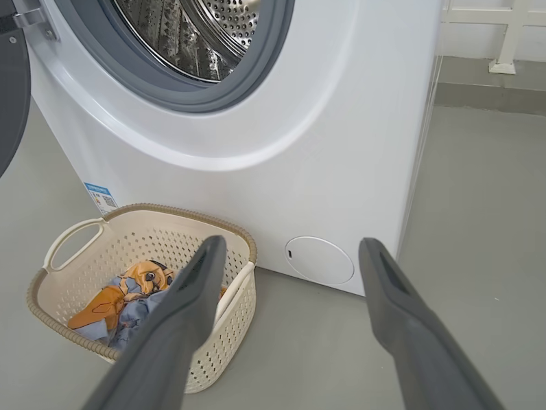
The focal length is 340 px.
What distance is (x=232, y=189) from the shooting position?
0.473 meters

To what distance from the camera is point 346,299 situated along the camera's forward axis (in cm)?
53.2

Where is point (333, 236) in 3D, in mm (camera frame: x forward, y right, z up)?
(449, 78, -41)

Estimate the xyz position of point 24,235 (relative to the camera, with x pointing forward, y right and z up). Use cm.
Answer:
(73.8, -53.7, -6.7)

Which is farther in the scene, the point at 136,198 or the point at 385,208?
the point at 136,198

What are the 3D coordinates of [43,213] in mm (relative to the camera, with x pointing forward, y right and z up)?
(792, -531, -21)

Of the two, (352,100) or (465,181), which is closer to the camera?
(352,100)

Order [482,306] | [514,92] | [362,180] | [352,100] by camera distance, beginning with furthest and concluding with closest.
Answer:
[514,92], [482,306], [362,180], [352,100]

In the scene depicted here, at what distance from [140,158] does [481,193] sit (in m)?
0.644

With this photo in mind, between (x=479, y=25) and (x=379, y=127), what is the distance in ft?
2.951

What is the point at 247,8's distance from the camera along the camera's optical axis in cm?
62.1

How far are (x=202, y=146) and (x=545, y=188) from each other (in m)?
0.678

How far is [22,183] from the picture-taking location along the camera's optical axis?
35.67 inches

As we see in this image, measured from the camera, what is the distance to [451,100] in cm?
95.4

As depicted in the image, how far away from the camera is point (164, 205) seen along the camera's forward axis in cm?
55.5

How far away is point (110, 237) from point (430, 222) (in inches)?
21.95

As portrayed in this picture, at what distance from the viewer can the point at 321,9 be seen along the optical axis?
0.288m

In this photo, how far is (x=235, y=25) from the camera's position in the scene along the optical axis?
0.645 meters

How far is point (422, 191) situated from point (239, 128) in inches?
17.78

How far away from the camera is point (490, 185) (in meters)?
0.690

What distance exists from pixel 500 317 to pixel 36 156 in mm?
1202

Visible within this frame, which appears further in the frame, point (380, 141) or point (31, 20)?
point (31, 20)

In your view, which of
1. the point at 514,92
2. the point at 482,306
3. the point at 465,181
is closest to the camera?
the point at 482,306
